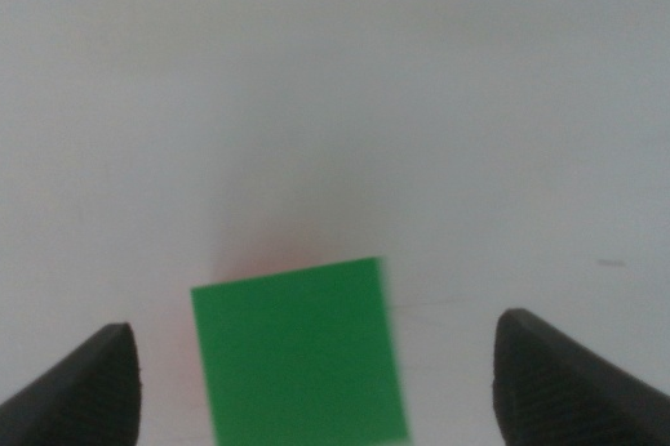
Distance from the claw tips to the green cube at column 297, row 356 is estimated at 2.2 centimetres.
